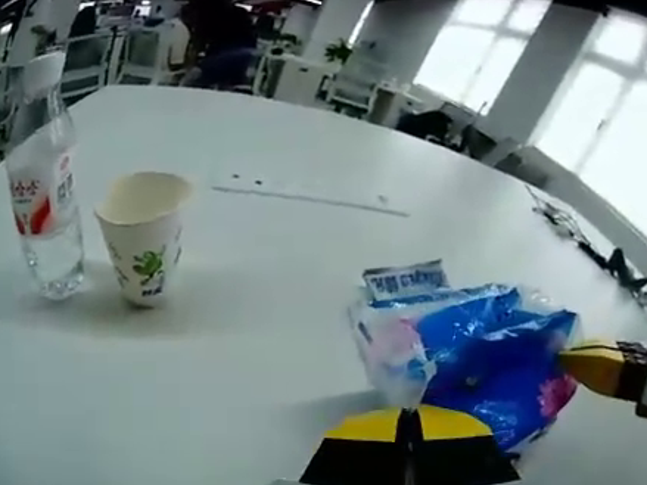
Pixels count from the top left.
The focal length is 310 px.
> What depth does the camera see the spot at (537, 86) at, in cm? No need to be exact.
About 214 centimetres from the camera.
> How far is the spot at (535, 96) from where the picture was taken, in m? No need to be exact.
About 2.16 metres.
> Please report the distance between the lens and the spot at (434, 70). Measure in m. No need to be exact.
I'd say 3.63 metres.
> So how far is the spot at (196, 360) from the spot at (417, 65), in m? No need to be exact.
About 4.81 metres apart.
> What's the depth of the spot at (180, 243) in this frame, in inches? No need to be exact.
Depth: 9 inches.
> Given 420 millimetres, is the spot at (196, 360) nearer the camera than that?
Yes
